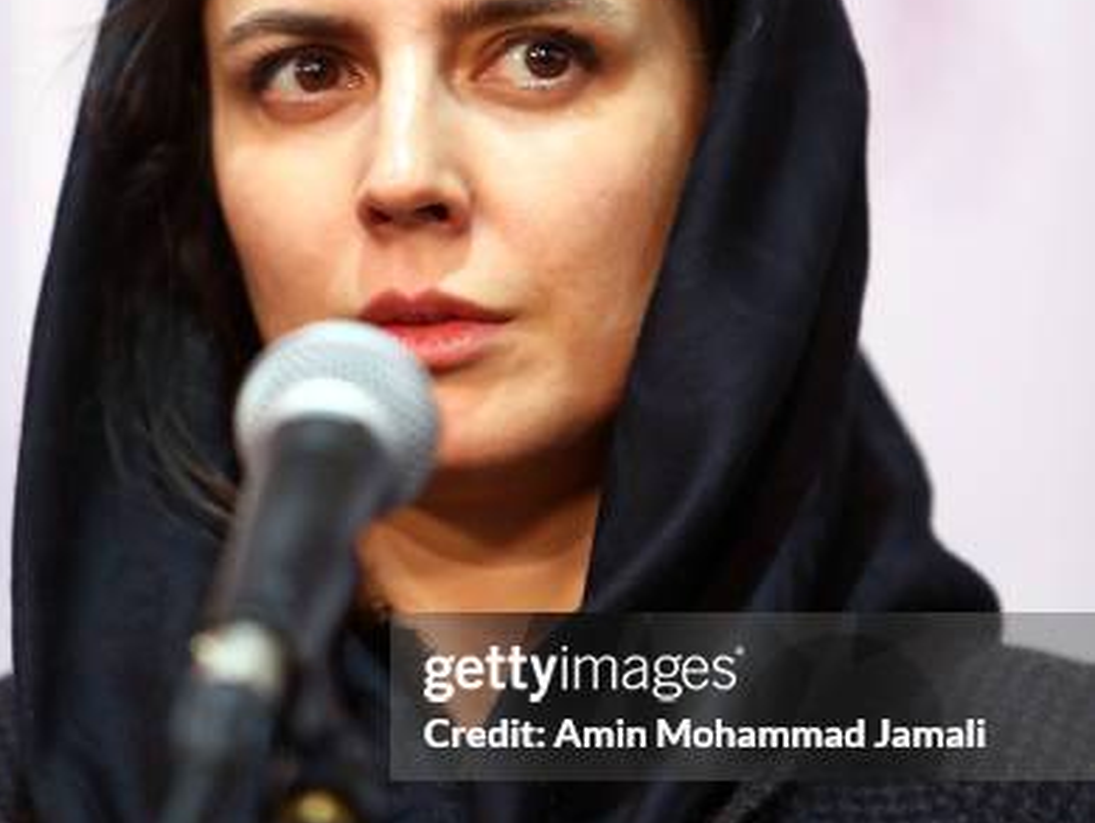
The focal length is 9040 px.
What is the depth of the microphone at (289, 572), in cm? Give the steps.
Opposite edges: (339, 322), (255, 749)
Real span across the view ≈ 9.2 cm
Apparent span = √((339 - 255)² + (749 - 322)²) = 435 px
Distance = focal length × real span / apparent span = 9040 × 9.2 / 435 = 191.2 cm
